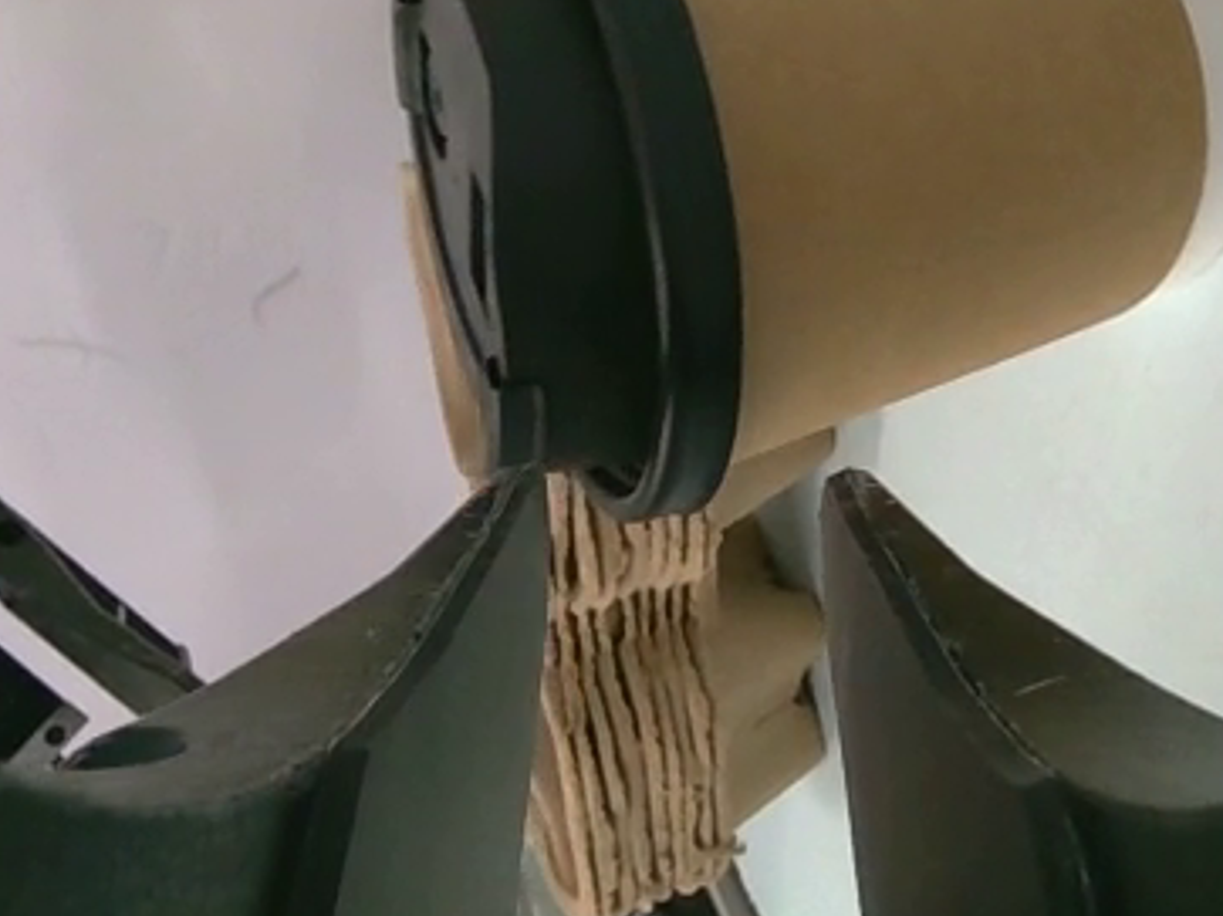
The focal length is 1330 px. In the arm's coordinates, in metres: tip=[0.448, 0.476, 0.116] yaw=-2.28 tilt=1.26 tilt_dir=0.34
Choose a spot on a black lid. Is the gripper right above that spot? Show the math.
Black lid: pixel (562, 163)
Where the gripper would land: (683, 489)
Gap right in the image ≈ -0.003 m
Gap up in the image ≈ 0.039 m
Image right, in the arm's axes = (cos(yaw), sin(yaw)) = (cos(-2.28), sin(-2.28)) = (-0.651, -0.759)
Image up, in the arm's axes = (-sin(yaw), cos(yaw)) = (0.759, -0.651)
Move = gap right × image right + gap up × image up = -0.003 × (-0.651, -0.759) + 0.039 × (0.759, -0.651) = (0.032, -0.023) m
Goal = tip + move = (0.448, 0.476) + (0.032, -0.023) = (0.480, 0.453) m
Distance to move = √(0.032² + (-0.023)²) = 0.039 m
Lined up (within 0.02 m)? 0.039 ≥ 0.02, so no
